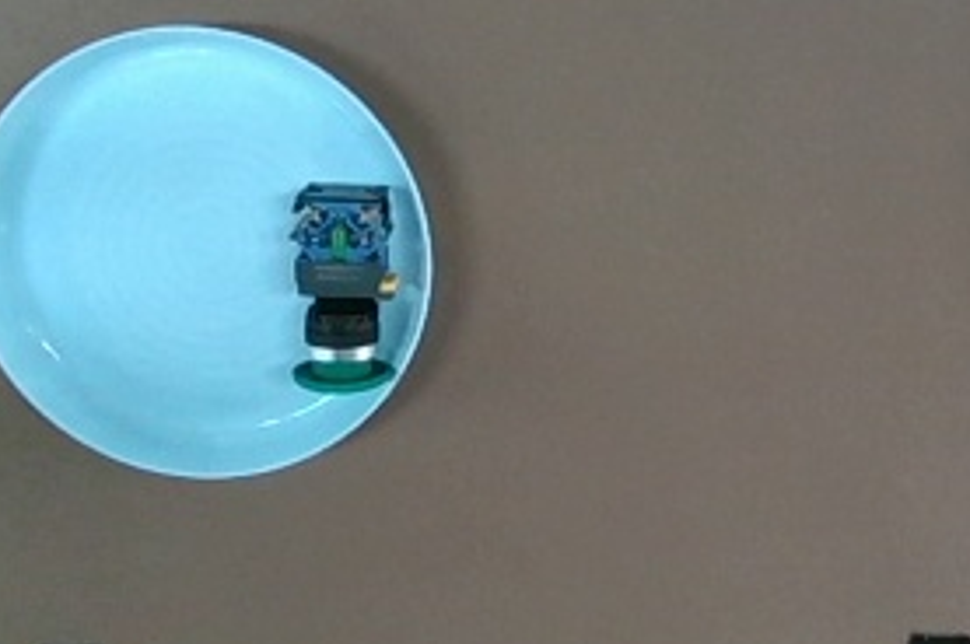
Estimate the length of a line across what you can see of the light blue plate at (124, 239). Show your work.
Real size ≈ 18.3 cm
Edges: (142, 468), (250, 37)
Size in the image = √((250 − 142)² + (468 − 37)²) = 444 px
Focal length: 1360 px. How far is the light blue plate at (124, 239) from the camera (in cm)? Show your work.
Depth = focal length × real size / size in the image = 1360 × 18.3 / 444 = 56.1 cm
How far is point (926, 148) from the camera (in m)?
0.539
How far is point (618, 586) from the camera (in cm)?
57.8
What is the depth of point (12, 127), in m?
0.526
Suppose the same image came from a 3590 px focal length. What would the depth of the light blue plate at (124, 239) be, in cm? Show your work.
Depth = focal length × real size / size in the image = 3590 × 18.3 / 444 = 148.0 cm
